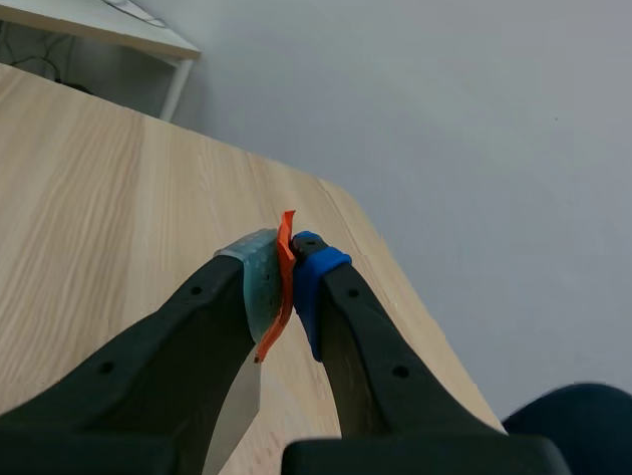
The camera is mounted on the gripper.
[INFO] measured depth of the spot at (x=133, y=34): 881 mm
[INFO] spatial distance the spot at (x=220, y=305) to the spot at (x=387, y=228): 926 mm
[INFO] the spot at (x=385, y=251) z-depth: 652 mm
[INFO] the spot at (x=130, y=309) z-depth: 319 mm
